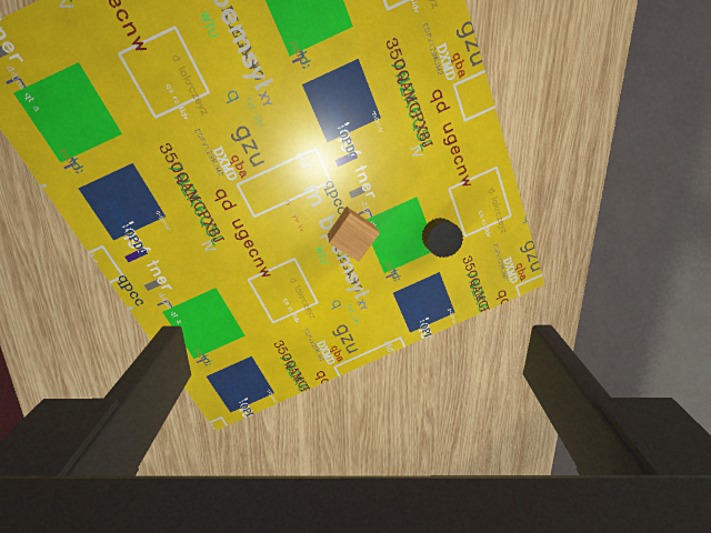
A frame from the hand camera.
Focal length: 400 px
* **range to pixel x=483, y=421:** 18.2 in
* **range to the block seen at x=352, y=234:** 13.4 in
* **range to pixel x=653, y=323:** 25.8 in
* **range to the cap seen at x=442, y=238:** 14.3 in
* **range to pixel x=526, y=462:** 19.3 in
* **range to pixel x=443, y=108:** 13.7 in
